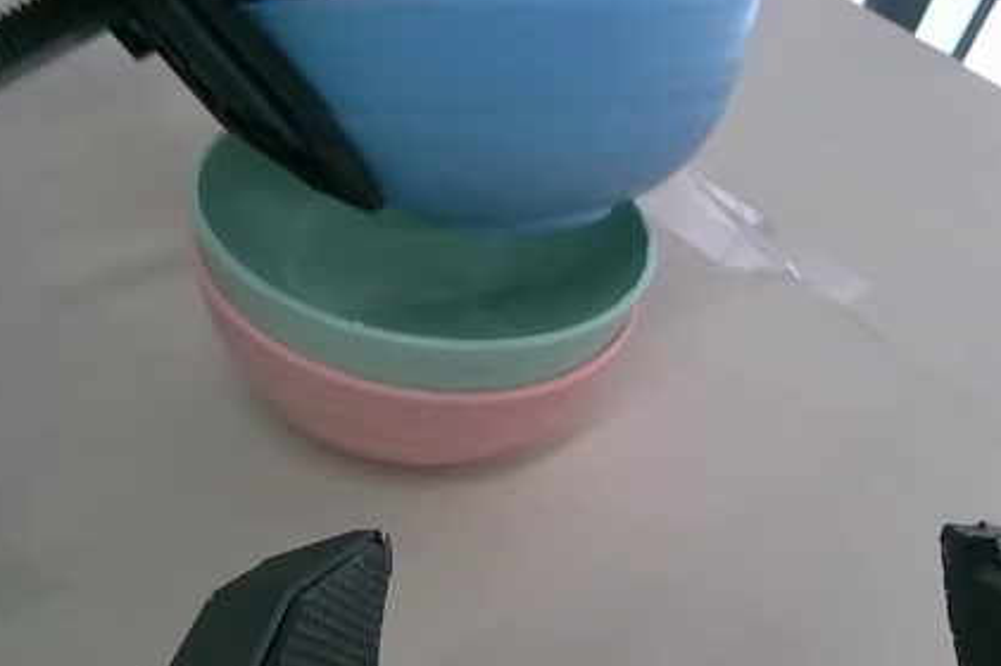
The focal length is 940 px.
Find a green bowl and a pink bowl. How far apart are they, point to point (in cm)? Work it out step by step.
Green bowl: at (336, 267), depth ≈ 30.8 cm
Pink bowl: at (383, 422), depth ≈ 25.4 cm
Gap across the image ≈ 5.9 cm
Depth gap = 30.8 − 25.4 = 5.4 cm
Straight-line distance = √(gap across the image² + depth gap²) = √(5.9² + 5.4²) = 8.0 cm
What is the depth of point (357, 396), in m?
0.246
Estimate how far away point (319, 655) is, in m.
0.079
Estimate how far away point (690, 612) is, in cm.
28.1
